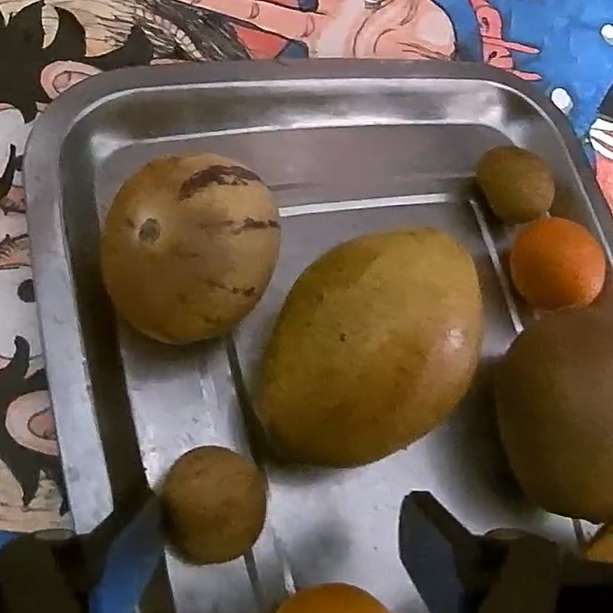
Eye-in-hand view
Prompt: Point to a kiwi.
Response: x=583, y=413

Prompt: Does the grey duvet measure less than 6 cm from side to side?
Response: Grey duvet not visible

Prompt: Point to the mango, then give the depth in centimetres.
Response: x=369, y=344, 15.3 cm

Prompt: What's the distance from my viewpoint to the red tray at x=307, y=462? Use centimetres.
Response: Red tray not found

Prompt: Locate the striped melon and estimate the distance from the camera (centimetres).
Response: x=188, y=246, 15.7 cm

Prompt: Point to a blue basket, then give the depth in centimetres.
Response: Blue basket not found

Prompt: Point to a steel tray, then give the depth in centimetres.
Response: x=274, y=81, 21.2 cm

